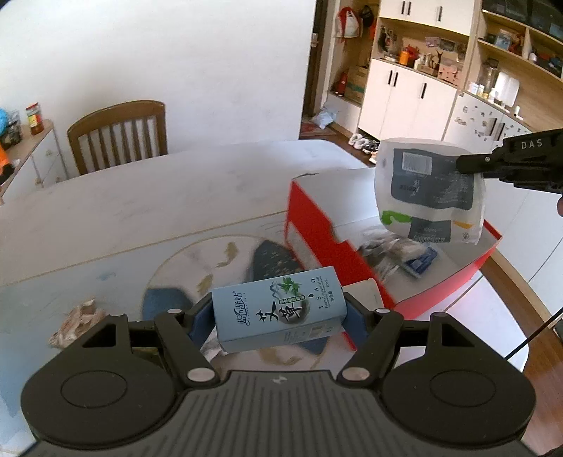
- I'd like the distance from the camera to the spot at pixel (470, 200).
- Roughly 249 mm from the viewpoint.
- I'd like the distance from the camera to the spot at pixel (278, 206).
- Estimated at 463 mm.
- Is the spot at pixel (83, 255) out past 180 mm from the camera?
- yes
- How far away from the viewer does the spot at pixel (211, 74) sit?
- Estimated at 1011 mm.
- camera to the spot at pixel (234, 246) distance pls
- It's roughly 384 mm from the lens.
